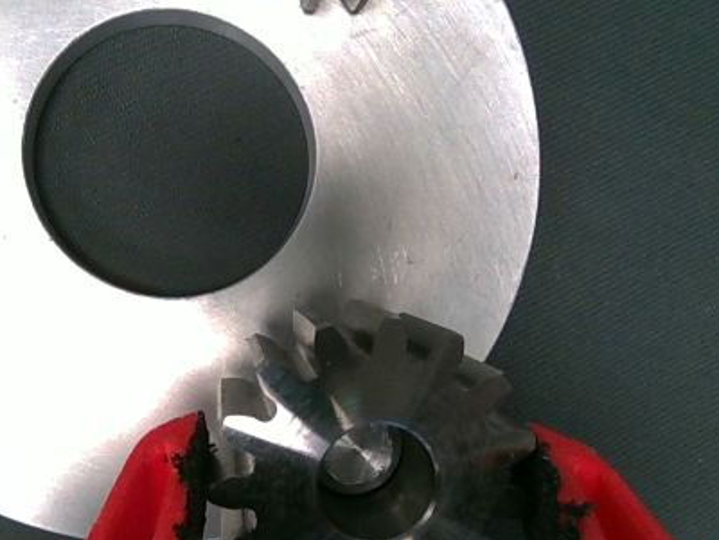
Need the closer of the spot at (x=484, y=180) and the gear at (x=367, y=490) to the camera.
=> the gear at (x=367, y=490)
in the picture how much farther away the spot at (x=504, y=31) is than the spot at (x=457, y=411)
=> 44 millimetres
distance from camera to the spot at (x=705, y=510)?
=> 150 millimetres
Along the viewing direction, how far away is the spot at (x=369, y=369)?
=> 90 millimetres
